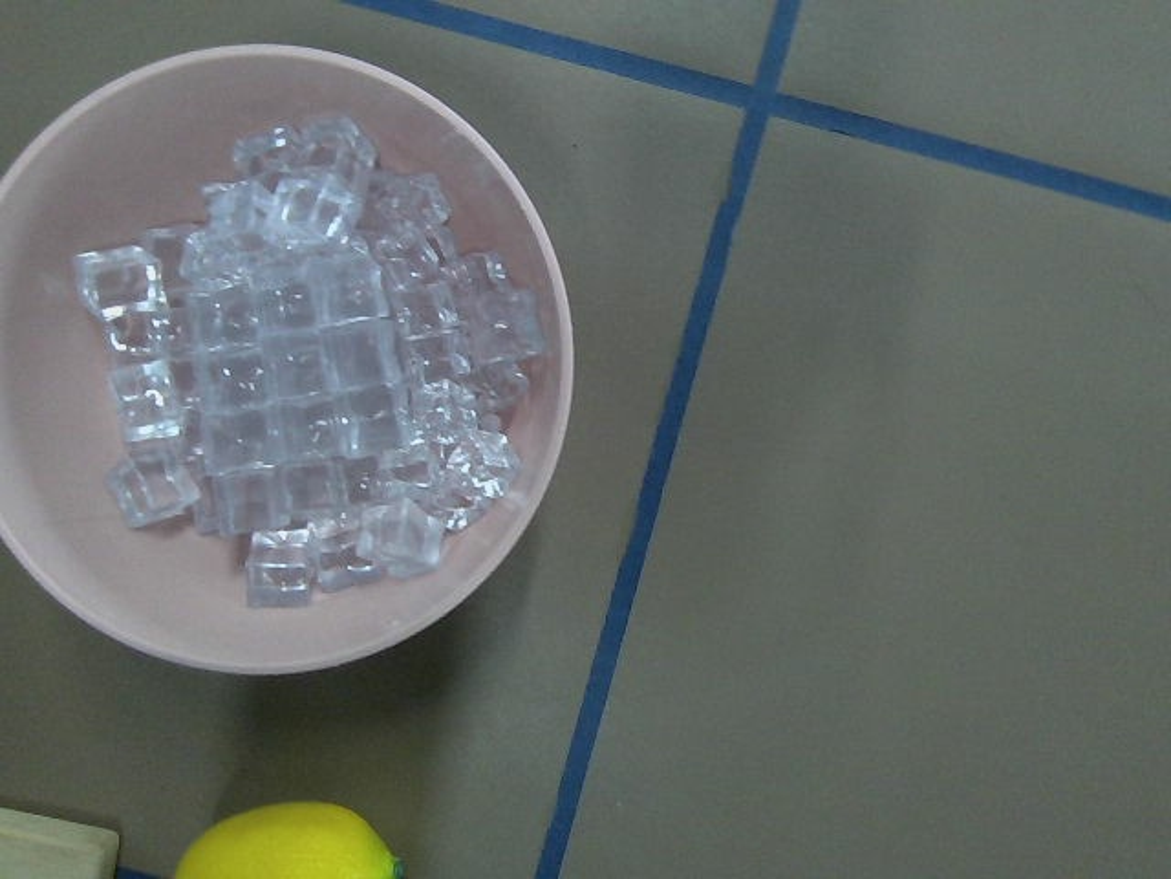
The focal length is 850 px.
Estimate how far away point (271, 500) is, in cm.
31.3
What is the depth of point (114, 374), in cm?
31.3
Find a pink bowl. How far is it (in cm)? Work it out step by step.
Location: (119, 165)
Endpoints: (286, 46), (286, 671)
Size in the image = 671 - 46 = 625 px
True size ≈ 19.9 cm
Distance = focal length * true size / size in the image = 850 * 19.9 / 625 = 27.1 cm
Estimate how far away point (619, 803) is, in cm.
37.2
